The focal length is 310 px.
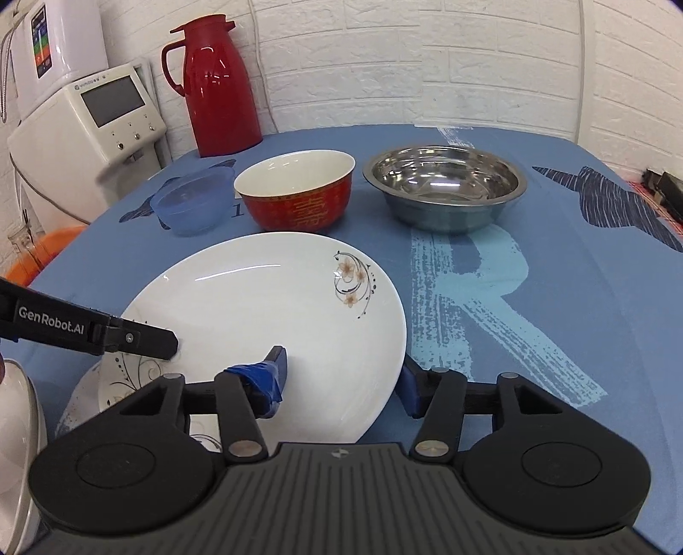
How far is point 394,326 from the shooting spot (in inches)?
5.47

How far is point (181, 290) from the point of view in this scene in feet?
0.597

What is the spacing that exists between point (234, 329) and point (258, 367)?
0.237ft

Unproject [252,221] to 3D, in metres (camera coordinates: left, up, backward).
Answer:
(0.093, 0.058, -0.318)

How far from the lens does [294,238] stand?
0.188m

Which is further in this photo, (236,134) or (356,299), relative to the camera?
(236,134)

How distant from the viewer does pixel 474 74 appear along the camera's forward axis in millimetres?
489

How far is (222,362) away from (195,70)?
0.577m

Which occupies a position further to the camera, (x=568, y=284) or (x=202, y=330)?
(x=568, y=284)

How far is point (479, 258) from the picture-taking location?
0.761 ft

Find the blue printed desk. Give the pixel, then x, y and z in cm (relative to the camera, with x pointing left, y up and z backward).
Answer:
[555, 265], at (-17.2, 1.0, -21.5)

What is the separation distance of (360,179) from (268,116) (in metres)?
0.388

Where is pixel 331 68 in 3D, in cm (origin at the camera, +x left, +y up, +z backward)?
(1.9, 41.5, -53.3)

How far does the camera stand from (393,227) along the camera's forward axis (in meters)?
0.279

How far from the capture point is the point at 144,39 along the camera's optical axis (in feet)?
1.614

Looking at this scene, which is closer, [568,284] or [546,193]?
[568,284]

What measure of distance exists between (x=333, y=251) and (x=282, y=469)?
0.461ft

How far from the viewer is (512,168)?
25.6 centimetres
